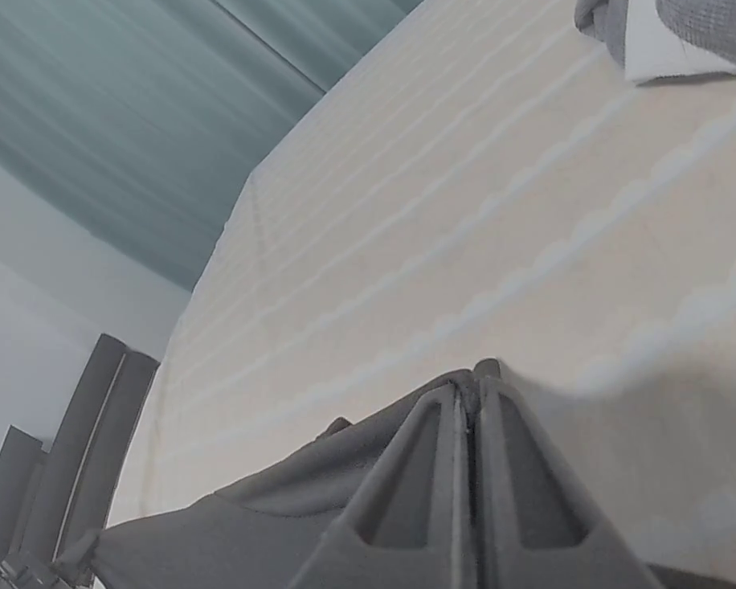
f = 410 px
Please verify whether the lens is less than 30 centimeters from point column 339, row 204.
No.

